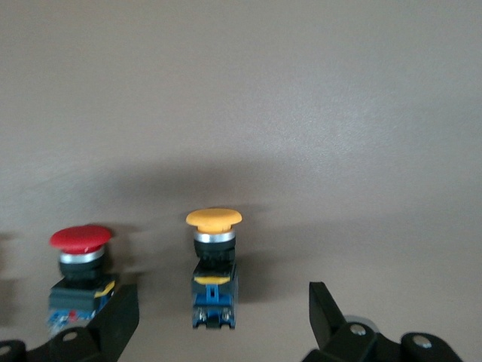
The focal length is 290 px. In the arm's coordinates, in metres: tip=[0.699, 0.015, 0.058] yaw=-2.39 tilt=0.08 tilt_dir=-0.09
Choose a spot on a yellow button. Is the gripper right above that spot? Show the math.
Yellow button: at (215, 264)
Going straight down, the gripper lands at: (229, 265)
Gap right in the image ≈ -0.011 m
Gap up in the image ≈ 0.000 m
Image right, in the arm's axes = (cos(yaw), sin(yaw)) = (cos(-2.39), sin(-2.39)) = (-0.731, -0.683)
Image up, in the arm's axes = (-sin(yaw), cos(yaw)) = (0.683, -0.731)
Move = gap right × image right + gap up × image up = -0.011 × (-0.731, -0.683) + 0.000 × (0.683, -0.731) = (0.008, 0.008) m
Target = tip + move = (0.699, 0.015) + (0.008, 0.008) = (0.707, 0.023) m
Length of the move = √(0.008² + 0.008²) = 0.011 m
Lined up (within 0.02 m)? 0.011 < 0.02, so yes
